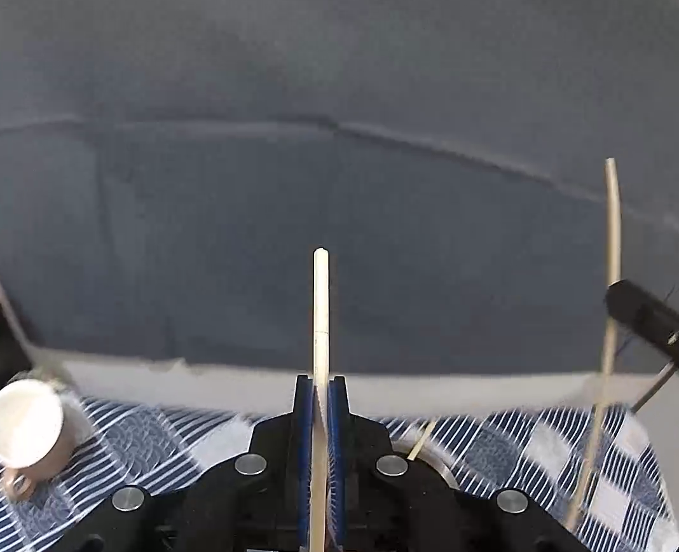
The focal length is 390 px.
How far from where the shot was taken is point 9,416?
26.9cm

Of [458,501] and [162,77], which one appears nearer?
[458,501]

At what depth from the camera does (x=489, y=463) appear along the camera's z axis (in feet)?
1.416

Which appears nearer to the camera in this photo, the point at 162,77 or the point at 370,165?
the point at 162,77

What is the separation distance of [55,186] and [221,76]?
185 millimetres

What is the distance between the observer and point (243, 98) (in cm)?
25.9

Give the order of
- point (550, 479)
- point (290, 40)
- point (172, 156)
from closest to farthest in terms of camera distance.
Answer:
point (290, 40), point (172, 156), point (550, 479)

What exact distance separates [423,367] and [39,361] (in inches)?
21.47

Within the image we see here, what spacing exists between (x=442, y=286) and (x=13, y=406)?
0.472m

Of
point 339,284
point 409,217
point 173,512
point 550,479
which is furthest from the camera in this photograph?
point 550,479

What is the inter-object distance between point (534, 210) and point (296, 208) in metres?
0.228

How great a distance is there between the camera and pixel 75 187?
284 millimetres

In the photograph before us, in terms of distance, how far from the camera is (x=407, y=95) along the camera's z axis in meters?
0.269

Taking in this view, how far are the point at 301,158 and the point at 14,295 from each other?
1.262 ft

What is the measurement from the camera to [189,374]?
0.463 metres

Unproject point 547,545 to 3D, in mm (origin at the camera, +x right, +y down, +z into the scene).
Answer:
(39, 49, 52)

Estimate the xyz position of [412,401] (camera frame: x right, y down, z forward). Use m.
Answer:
(0.099, 0.165, 0.494)

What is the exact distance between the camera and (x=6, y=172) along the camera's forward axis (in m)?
0.259

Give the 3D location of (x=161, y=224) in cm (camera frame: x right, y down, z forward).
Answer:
(-15.8, -4.7, 32.0)

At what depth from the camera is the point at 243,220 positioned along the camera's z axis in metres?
0.328

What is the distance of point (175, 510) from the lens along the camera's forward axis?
6.3 cm

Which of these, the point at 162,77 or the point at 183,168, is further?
the point at 183,168

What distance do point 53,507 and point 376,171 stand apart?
45.7 centimetres
